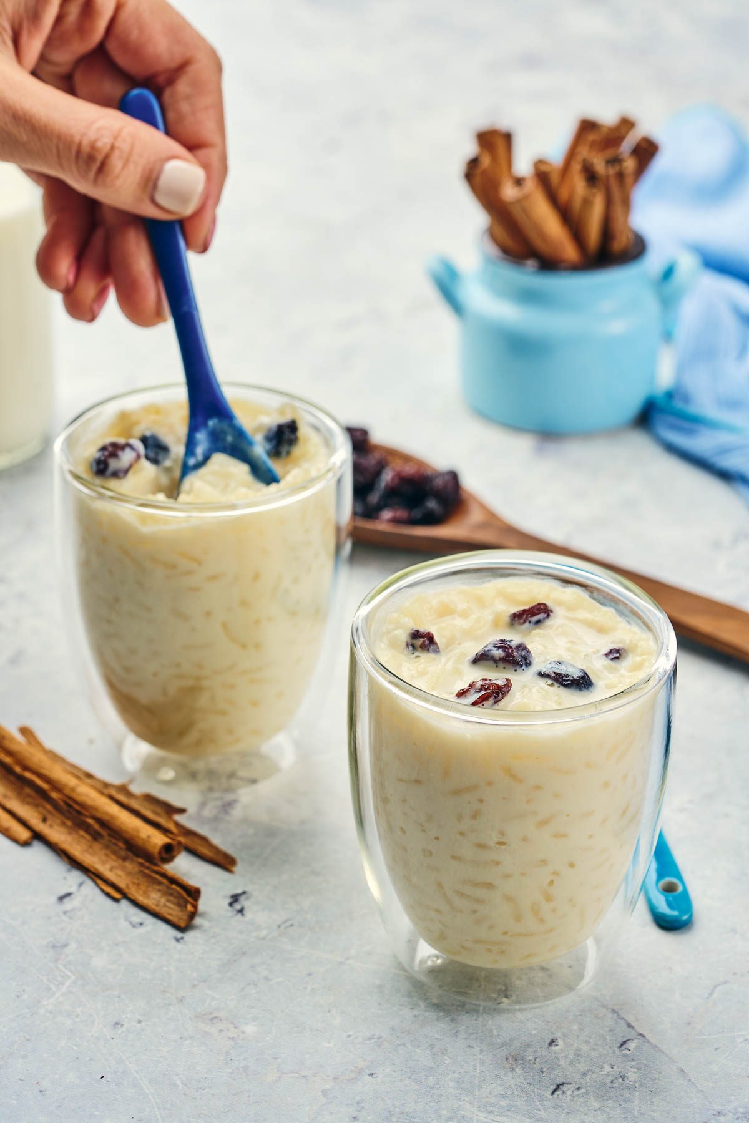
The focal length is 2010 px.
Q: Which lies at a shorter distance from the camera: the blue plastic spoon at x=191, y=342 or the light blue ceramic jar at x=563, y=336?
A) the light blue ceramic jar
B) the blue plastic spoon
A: B
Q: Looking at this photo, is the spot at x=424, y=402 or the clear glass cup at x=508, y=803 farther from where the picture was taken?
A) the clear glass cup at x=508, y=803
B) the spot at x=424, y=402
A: B
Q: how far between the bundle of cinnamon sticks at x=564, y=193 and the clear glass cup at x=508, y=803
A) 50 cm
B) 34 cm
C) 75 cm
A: B
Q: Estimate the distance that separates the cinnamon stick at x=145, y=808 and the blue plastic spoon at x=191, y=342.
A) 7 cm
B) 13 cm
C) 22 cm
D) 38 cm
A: B
